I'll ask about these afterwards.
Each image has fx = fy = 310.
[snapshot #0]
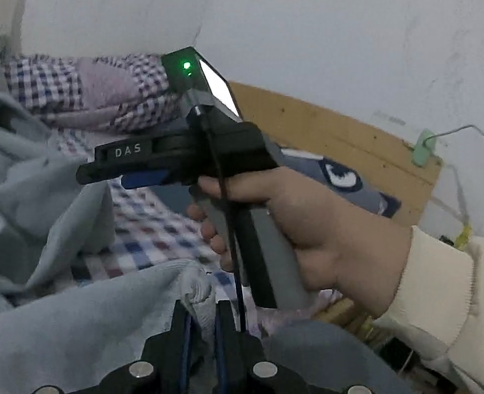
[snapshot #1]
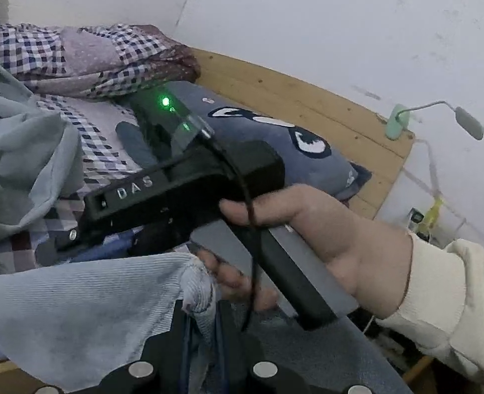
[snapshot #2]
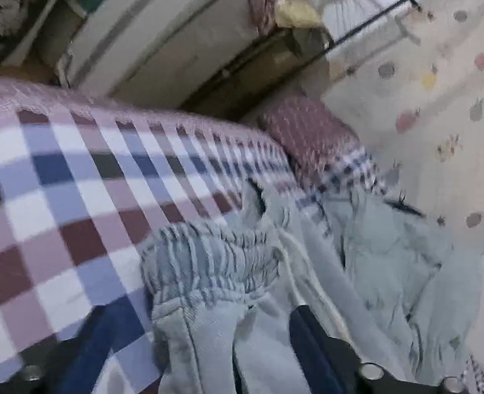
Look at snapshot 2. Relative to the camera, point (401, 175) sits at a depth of 130.6 centimetres.
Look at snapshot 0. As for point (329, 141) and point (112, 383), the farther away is point (329, 141).
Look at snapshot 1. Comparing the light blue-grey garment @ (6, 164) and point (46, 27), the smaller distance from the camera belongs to the light blue-grey garment @ (6, 164).
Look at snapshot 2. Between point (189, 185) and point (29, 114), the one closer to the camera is point (29, 114).
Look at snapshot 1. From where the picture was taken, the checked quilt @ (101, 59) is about 103.4 centimetres away.
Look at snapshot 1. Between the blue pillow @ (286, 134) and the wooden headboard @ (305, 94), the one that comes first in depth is the blue pillow.
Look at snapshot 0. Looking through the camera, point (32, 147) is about 38.9 centimetres away.
